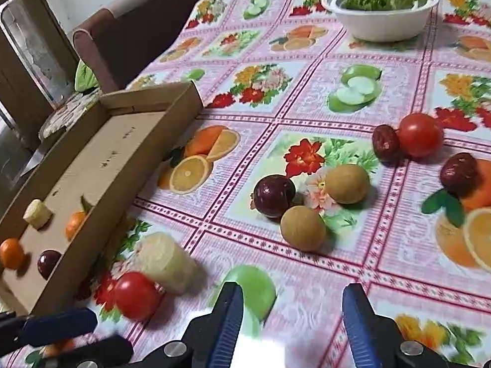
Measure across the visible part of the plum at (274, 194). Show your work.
Actual span: about 2.9 cm
Opposite edges: (260, 213), (287, 177)
Apparent span = sqrt((287 - 260)^2 + (213 - 177)^2) = 45 px
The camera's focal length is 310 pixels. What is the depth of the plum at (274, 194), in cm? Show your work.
Depth = focal length * actual span / apparent span = 310 * 2.9 / 45 = 20.0 cm
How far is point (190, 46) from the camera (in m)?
0.485
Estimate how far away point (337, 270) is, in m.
0.173
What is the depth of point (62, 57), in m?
2.267
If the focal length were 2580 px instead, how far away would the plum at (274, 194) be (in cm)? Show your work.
Depth = focal length * actual span / apparent span = 2580 * 2.9 / 45 = 166.3 cm
